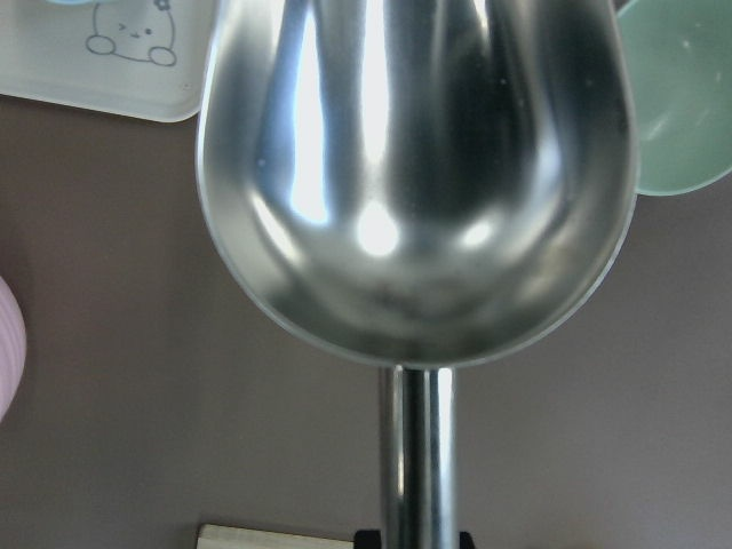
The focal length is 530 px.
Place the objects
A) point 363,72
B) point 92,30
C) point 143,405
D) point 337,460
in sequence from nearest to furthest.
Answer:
point 363,72 → point 92,30 → point 143,405 → point 337,460

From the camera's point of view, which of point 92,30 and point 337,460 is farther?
point 337,460

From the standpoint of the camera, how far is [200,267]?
420mm

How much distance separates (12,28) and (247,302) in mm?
249

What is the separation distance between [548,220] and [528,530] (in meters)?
0.50

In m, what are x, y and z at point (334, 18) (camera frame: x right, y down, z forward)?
(-0.008, -0.061, 0.127)

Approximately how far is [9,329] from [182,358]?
12.9cm

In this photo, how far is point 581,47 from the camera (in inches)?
5.34

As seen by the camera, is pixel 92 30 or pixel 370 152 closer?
pixel 370 152

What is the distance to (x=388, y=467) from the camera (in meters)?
0.12

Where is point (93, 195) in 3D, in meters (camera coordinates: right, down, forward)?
(-0.206, -0.058, 0.396)

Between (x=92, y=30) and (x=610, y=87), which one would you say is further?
(x=92, y=30)

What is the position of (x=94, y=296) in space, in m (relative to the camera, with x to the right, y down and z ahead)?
(-0.219, 0.019, 0.424)

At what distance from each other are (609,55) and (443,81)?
0.156 feet

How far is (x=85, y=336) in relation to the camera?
43.5 centimetres

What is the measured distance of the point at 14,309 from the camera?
412 mm

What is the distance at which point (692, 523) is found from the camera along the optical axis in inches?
21.37

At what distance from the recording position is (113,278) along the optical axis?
0.42 metres

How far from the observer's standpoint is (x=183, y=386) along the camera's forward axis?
456 mm

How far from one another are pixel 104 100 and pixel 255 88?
0.30 m

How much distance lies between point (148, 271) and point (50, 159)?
0.347ft

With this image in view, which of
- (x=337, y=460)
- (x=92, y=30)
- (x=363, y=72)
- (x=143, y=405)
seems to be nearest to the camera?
(x=363, y=72)

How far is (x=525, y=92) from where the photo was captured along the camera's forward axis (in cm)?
13.2
